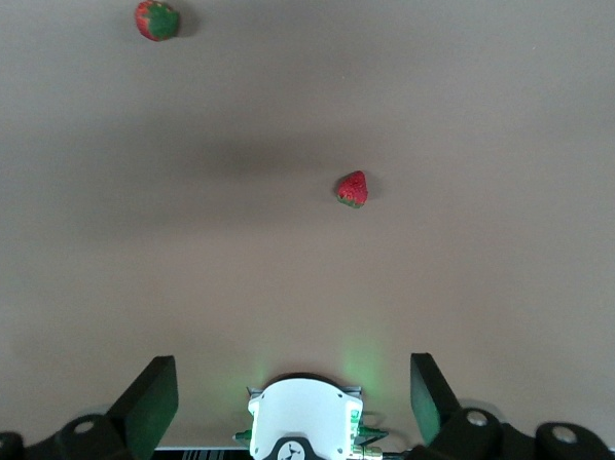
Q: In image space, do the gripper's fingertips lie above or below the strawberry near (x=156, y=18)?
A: below
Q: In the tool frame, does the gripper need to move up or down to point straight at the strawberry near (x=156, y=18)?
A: up
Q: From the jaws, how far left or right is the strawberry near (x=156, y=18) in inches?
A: 5 inches left
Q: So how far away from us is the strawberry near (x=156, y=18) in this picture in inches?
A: 13 inches
